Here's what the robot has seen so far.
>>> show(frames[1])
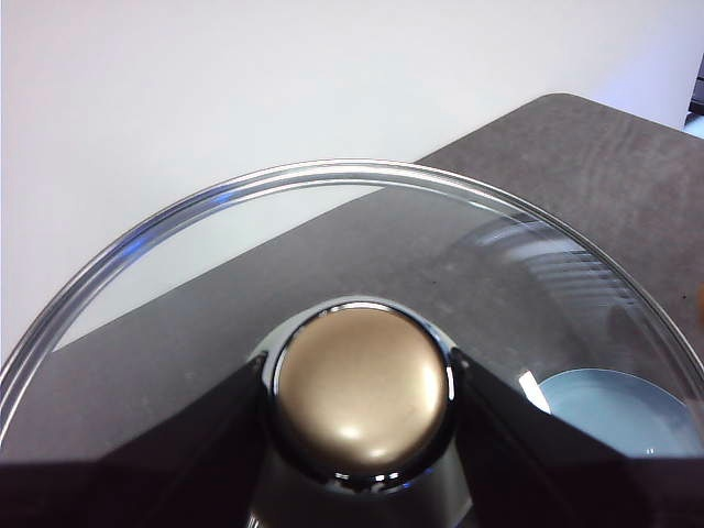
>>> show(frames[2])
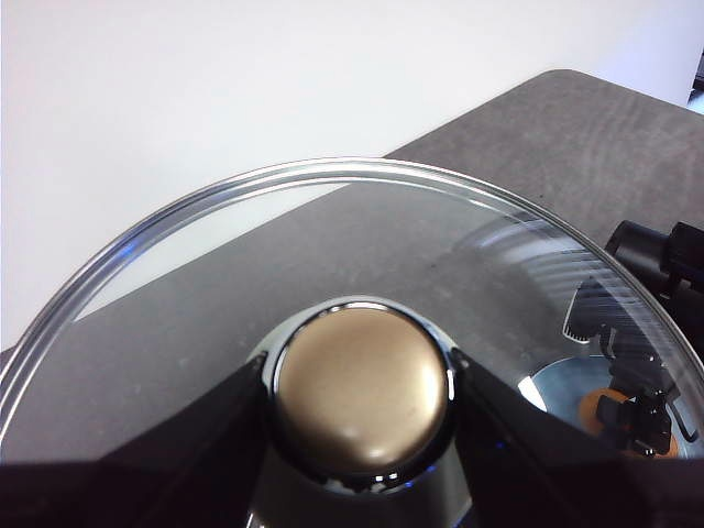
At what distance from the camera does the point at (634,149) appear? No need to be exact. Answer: 88 cm.
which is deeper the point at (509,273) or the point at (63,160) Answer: The point at (63,160).
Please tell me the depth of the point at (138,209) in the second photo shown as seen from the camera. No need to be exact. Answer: 73 cm.
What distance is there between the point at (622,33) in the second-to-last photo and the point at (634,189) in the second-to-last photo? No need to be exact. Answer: 54 cm.
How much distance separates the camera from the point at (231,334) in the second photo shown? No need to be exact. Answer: 59 cm.
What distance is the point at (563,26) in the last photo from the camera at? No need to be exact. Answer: 105 cm.
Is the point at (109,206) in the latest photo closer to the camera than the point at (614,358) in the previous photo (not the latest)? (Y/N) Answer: N.
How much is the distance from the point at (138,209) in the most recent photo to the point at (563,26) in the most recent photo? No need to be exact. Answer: 92 cm.
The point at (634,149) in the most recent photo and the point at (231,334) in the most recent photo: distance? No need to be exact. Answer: 75 cm.
